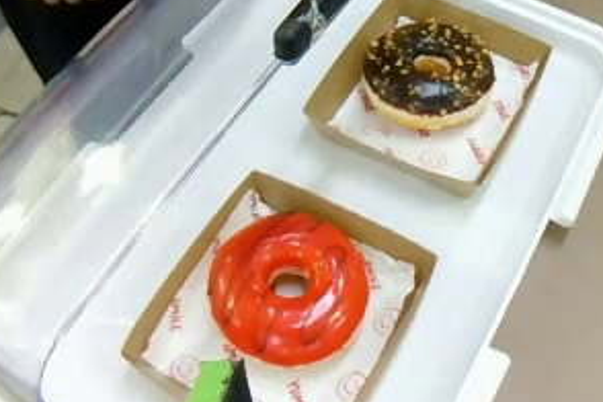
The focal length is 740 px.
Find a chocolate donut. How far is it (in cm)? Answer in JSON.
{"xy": [427, 70], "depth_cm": 52.5}
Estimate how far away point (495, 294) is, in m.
0.456
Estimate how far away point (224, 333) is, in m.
0.403
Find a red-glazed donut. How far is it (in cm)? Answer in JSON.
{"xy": [286, 331], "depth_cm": 39.6}
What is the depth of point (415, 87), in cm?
51.7
